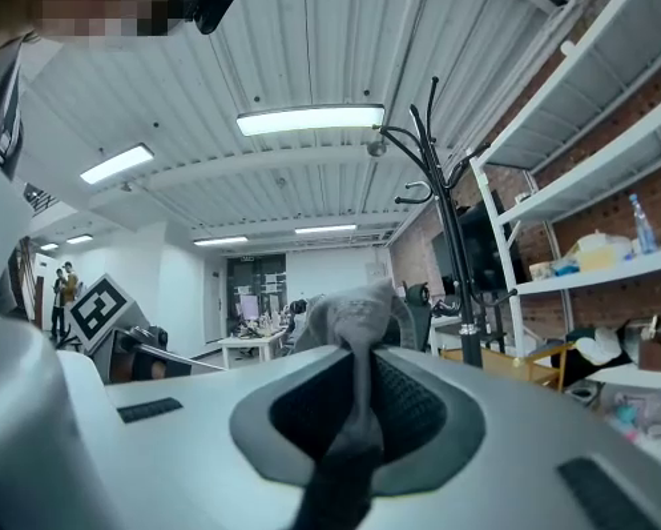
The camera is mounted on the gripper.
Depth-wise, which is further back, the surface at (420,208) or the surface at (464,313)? The surface at (420,208).
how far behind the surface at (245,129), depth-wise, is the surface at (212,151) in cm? 64 centimetres.
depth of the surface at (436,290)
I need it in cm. 299 centimetres.
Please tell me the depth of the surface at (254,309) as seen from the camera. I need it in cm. 293 centimetres.
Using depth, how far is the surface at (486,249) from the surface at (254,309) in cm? 297 centimetres.
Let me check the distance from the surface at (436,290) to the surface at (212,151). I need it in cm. 378 centimetres.
